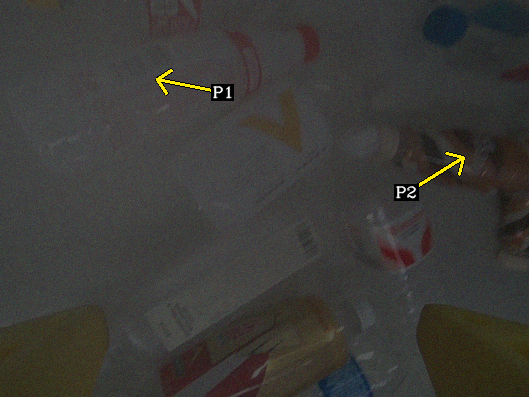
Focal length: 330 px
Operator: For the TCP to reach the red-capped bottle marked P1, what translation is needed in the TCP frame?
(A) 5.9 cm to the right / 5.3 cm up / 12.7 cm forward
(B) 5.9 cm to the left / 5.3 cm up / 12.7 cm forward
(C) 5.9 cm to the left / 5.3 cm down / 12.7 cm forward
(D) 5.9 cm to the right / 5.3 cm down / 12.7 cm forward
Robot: (B) 5.9 cm to the left / 5.3 cm up / 12.7 cm forward
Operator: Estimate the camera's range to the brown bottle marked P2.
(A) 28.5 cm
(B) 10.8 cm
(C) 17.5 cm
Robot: (A) 28.5 cm
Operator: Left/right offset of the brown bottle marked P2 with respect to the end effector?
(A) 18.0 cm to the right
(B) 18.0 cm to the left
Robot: (A) 18.0 cm to the right
